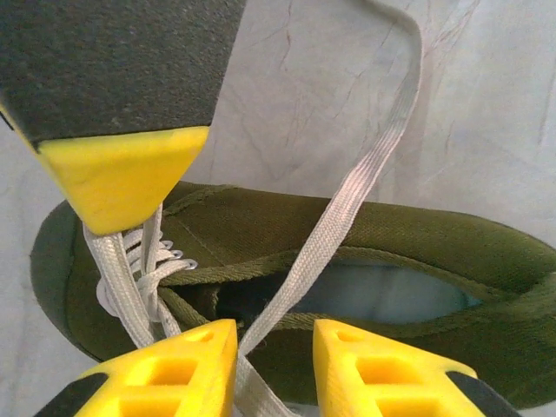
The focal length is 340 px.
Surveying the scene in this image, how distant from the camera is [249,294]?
0.413 ft

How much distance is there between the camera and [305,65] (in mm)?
209

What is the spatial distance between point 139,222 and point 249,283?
4.8 cm

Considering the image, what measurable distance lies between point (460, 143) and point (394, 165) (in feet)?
0.105

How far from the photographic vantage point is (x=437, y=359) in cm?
6.9

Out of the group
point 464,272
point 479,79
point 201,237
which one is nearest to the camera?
point 464,272

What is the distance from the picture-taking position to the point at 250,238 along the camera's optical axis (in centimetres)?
13.4

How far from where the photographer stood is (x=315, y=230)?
0.396ft

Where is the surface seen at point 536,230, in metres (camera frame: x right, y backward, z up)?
(0.115, -0.147, -0.009)

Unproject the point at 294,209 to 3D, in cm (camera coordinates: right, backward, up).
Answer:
(0.8, -13.7, 0.0)

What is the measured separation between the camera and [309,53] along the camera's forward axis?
0.687 feet

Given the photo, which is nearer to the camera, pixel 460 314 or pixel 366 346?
pixel 366 346

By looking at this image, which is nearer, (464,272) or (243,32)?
(464,272)

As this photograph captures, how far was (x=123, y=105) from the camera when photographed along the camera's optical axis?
6.3 centimetres

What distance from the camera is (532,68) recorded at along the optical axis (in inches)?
6.44

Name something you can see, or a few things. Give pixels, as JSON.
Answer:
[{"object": "long flat lace", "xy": [347, 200]}]

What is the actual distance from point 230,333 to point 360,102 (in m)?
0.151
